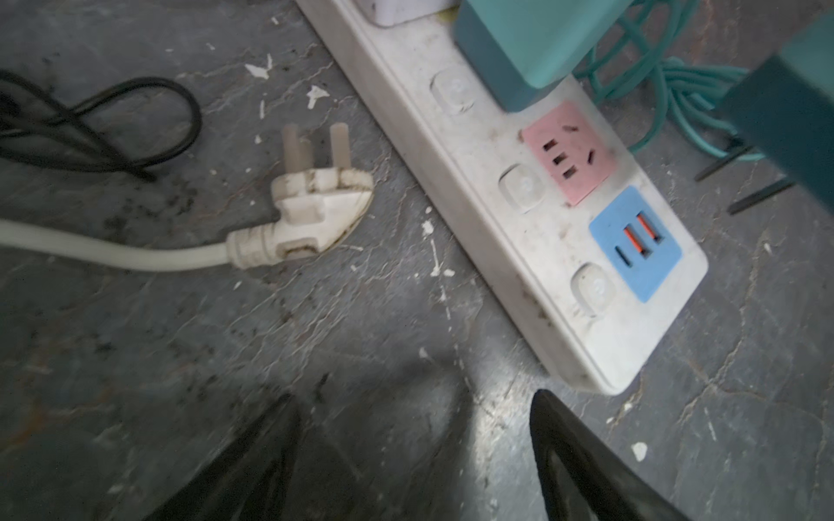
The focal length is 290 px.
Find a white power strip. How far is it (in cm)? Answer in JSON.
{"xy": [589, 328], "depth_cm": 10.1}
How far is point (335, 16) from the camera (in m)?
0.111
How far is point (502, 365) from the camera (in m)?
0.121
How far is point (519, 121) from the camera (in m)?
0.114
